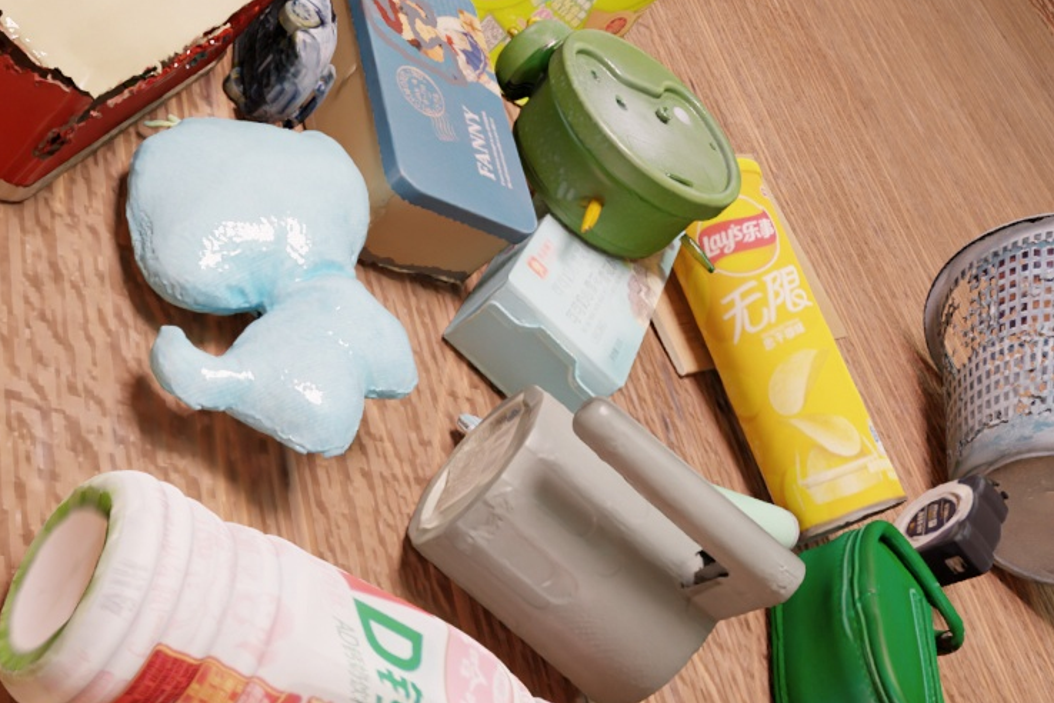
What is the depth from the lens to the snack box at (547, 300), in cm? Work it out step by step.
Opposite edges: (443, 338), (679, 240)
Actual size parallel to the image plane: about 13.0 cm
Apparent size = sqrt((679 - 443)^2 + (338 - 240)^2) = 256 px
Focal length: about 1310 px
Distance from the camera = focal length * actual size / apparent size = 1310 * 13.0 / 256 = 66.5 cm
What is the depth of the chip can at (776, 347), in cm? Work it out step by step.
Opposite edges: (737, 159), (888, 508)
Actual size parallel to the image plane: about 21.6 cm
Apparent size = sqrt((888 - 737)^2 + (508 - 159)^2) = 380 px
Distance from the camera = focal length * actual size / apparent size = 1310 * 21.6 / 380 = 74.5 cm
